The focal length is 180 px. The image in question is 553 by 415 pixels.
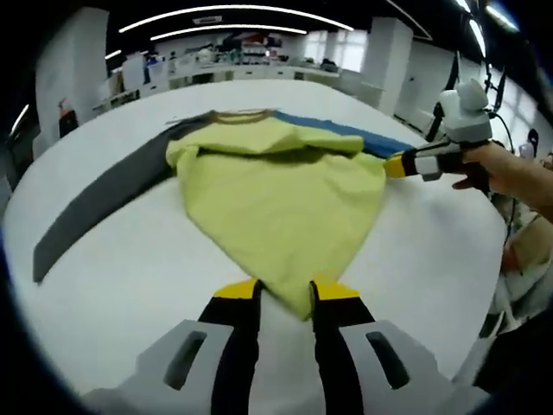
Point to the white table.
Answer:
(104, 258)

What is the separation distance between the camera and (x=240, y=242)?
139 mm

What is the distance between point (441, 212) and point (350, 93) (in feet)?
7.150

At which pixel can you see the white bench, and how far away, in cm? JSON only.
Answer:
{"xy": [130, 251], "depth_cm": 11.6}

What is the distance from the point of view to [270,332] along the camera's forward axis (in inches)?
3.71

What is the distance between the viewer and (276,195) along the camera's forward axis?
180 millimetres

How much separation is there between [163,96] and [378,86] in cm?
434.0

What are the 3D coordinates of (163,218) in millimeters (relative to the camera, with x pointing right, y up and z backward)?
(-114, -15, -147)

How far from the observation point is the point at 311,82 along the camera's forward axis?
0.893 m

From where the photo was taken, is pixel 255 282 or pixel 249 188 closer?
pixel 255 282

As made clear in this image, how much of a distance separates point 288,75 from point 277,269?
2516 mm

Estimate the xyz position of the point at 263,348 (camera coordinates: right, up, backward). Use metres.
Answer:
(-0.013, -0.089, -0.086)

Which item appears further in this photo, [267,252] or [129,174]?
[129,174]

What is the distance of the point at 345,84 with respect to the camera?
1826 millimetres

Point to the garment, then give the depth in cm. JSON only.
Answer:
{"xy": [276, 194], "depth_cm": 18.0}

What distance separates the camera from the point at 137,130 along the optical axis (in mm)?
301

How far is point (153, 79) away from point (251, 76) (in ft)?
3.986

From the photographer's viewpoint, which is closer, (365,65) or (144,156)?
(144,156)

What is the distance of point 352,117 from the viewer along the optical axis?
42.8 centimetres

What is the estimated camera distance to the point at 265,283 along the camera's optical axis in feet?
0.385
